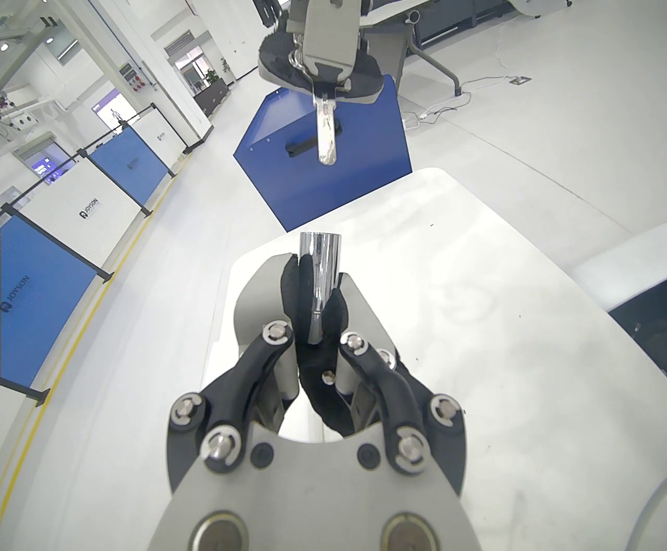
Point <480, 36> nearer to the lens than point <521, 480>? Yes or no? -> no
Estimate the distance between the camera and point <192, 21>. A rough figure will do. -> 5.0 m
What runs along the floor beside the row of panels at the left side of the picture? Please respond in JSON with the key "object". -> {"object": "yellow line"}
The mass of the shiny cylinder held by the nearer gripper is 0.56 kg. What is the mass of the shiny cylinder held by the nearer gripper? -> The mass of the shiny cylinder is 0.56 kg.
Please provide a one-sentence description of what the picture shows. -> A robotic gripper holds a shiny metallic cylinder above a white surface in a bright indoor space, with another gripper holding a shiny object opposite it.
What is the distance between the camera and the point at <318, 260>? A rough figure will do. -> 0.1 m
